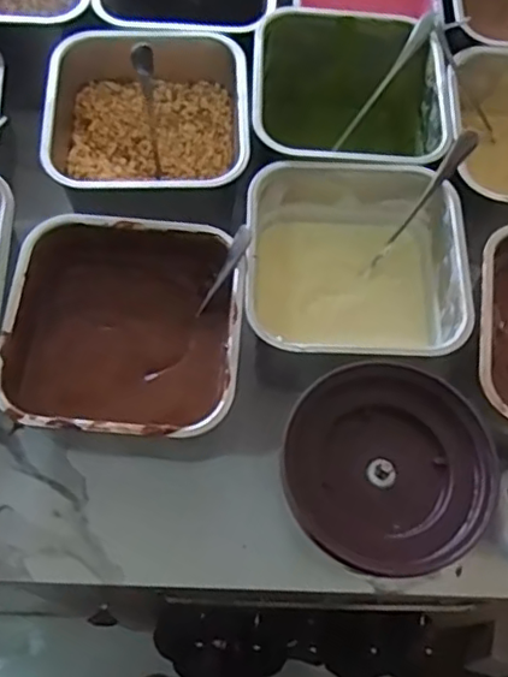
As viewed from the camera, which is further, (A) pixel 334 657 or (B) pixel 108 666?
(B) pixel 108 666

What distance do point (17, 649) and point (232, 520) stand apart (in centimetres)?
95.7

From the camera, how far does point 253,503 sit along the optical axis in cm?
53.9

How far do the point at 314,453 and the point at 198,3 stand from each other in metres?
0.440

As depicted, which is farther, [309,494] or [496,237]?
[496,237]

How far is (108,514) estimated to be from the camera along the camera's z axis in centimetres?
50.4

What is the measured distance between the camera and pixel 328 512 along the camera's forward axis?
373 millimetres

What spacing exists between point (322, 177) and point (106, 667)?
1207 mm

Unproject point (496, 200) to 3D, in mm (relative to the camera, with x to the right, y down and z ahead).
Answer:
(160, -92, 455)

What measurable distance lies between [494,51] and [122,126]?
0.283 metres

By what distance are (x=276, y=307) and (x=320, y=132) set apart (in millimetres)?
186

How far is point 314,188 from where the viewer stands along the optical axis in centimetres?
47.3

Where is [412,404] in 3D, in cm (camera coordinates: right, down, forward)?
(9.2, 3.8, 40.4)

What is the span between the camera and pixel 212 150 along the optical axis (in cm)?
52.4

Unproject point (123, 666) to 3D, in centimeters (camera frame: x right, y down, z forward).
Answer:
(-25.5, 64.1, 135.9)

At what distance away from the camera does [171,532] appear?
0.524 meters

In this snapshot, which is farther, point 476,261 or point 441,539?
point 476,261

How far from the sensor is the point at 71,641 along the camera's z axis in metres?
1.337

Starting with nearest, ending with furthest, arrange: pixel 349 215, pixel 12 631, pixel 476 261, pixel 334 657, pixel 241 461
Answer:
1. pixel 476 261
2. pixel 349 215
3. pixel 241 461
4. pixel 334 657
5. pixel 12 631

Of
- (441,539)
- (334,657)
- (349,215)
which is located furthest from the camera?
(334,657)

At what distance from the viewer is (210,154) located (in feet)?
1.717

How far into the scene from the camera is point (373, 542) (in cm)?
37.0

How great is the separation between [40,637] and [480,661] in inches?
31.41
